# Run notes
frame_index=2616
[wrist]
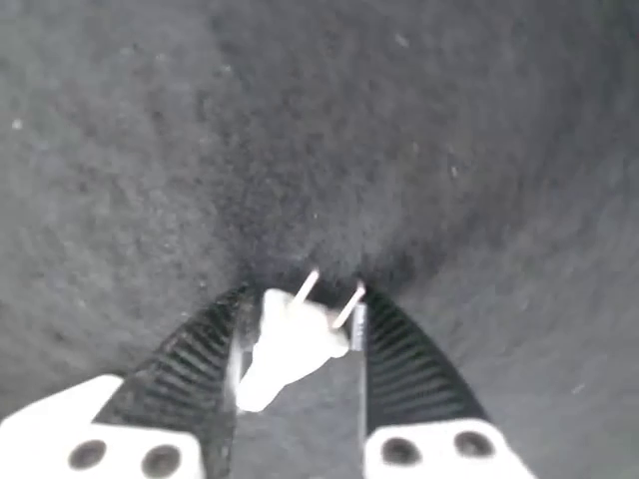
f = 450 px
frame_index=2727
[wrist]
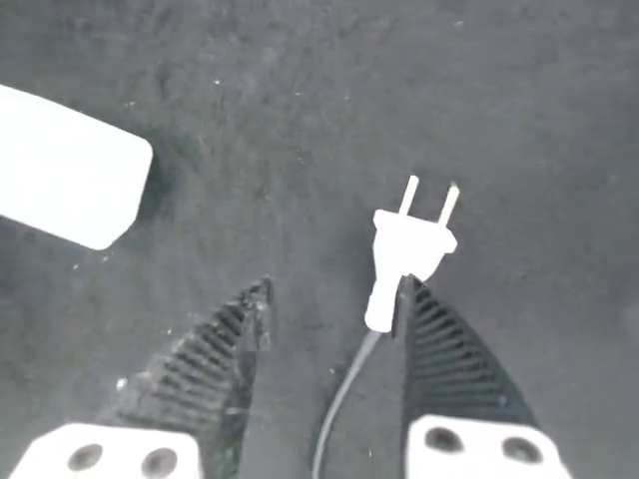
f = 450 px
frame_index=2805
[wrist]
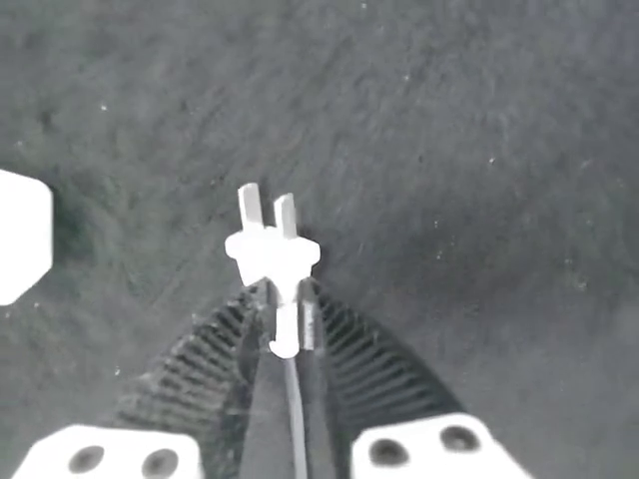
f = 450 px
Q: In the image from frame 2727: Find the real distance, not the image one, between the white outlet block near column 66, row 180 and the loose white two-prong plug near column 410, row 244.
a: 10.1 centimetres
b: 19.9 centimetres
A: a: 10.1 centimetres
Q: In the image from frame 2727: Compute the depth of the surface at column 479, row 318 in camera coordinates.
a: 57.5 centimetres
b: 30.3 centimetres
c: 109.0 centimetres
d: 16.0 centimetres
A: d: 16.0 centimetres
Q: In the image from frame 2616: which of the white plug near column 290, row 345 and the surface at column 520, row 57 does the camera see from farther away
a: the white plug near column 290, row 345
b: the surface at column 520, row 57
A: a: the white plug near column 290, row 345
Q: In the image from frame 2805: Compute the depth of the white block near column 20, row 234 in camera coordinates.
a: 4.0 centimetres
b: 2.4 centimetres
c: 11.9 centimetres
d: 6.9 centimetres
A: c: 11.9 centimetres
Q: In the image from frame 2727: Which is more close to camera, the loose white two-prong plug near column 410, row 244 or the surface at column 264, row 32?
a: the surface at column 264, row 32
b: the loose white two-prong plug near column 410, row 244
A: a: the surface at column 264, row 32
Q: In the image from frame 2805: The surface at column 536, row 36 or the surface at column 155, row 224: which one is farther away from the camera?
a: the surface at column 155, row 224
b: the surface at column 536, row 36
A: a: the surface at column 155, row 224
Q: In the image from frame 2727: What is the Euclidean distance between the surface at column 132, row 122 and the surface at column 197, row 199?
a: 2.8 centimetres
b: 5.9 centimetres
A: a: 2.8 centimetres
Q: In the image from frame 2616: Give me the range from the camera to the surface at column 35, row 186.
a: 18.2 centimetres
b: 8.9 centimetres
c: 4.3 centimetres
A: b: 8.9 centimetres
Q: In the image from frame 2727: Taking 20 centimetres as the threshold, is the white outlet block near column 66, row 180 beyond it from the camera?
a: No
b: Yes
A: a: No
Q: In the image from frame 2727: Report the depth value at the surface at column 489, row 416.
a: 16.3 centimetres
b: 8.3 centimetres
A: b: 8.3 centimetres
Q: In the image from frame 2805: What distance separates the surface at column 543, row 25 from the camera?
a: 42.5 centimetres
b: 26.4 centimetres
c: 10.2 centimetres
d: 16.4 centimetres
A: c: 10.2 centimetres
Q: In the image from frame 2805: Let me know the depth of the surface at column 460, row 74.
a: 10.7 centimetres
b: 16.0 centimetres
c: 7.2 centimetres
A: a: 10.7 centimetres
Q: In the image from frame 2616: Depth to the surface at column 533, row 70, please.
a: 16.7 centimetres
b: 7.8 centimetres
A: b: 7.8 centimetres
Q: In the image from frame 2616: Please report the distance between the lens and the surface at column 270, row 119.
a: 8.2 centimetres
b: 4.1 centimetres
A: a: 8.2 centimetres
